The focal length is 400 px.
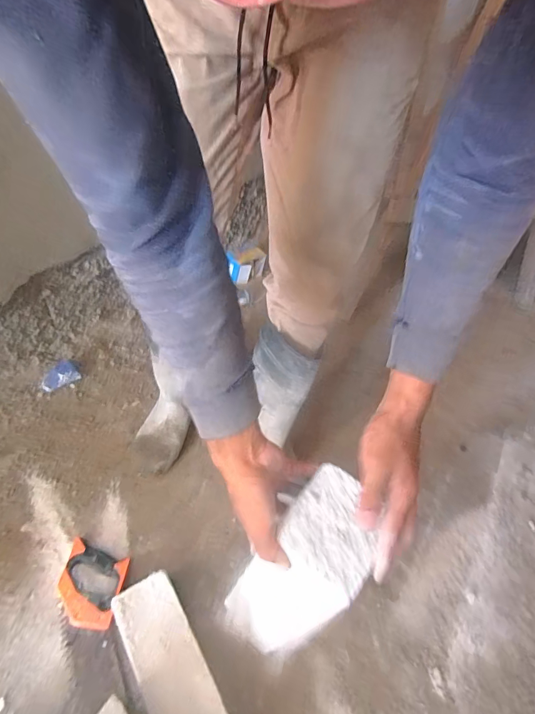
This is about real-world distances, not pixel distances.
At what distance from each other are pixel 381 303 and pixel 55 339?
917 millimetres

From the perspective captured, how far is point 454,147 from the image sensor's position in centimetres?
38.0

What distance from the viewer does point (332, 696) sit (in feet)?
2.17

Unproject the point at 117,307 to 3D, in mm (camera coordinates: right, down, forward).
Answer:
(-442, -142, 1159)

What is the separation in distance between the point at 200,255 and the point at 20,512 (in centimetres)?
73.6

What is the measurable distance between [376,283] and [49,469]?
1.00 m

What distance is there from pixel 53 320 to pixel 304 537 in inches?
34.05

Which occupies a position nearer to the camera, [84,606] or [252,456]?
[252,456]

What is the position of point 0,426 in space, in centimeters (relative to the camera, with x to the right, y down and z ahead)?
(-62.5, 16.4, 89.5)

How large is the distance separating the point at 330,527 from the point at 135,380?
0.76 m

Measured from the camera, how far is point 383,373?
1150 millimetres

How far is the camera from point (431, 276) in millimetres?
411

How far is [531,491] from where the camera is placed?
0.98m

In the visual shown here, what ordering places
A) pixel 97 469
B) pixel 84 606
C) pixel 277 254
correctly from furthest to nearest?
pixel 97 469, pixel 84 606, pixel 277 254

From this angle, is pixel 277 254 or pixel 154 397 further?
pixel 154 397

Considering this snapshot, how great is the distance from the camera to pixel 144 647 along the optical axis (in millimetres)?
600

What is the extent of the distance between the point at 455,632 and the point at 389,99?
89.4 centimetres

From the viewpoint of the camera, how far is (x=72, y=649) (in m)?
0.61

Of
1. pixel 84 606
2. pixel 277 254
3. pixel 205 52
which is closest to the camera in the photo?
pixel 205 52

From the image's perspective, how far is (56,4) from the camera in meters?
0.20

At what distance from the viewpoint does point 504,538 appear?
2.973 feet

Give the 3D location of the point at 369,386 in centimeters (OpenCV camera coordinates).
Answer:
(28.3, 8.7, 114.3)

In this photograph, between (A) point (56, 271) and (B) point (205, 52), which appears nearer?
(B) point (205, 52)
